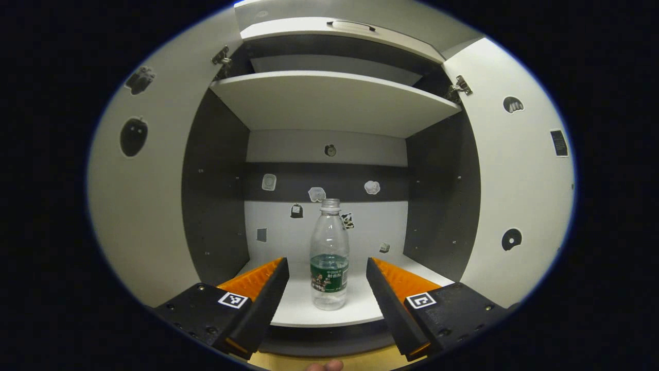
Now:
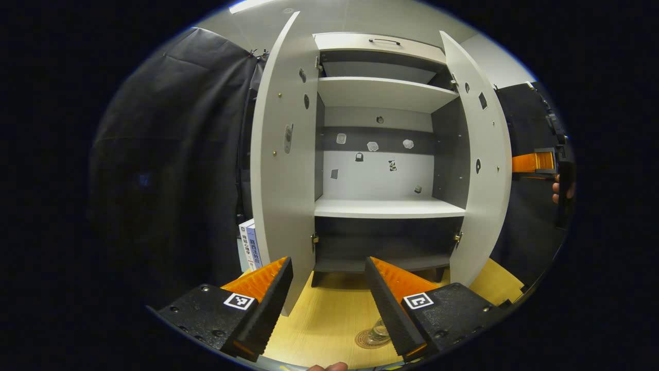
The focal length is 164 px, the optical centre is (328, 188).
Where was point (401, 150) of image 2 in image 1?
[360, 198]
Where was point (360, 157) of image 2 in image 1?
[298, 212]
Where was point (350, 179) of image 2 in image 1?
[285, 241]
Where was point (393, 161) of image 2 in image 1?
[349, 215]
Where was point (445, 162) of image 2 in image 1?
[426, 212]
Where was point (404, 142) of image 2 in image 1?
[367, 185]
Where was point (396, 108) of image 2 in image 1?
[355, 132]
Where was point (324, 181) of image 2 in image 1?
[249, 245]
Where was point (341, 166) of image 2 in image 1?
[270, 224]
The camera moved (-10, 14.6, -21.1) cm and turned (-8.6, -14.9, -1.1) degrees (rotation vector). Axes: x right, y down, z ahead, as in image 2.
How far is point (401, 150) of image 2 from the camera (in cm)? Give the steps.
Match in image 1: (360, 198)
Lens distortion: too large to triangulate
Depth by eye: about 62.5 cm
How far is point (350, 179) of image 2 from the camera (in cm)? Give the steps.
Match in image 1: (285, 241)
Lens distortion: too large to triangulate
Depth by eye: about 67.0 cm
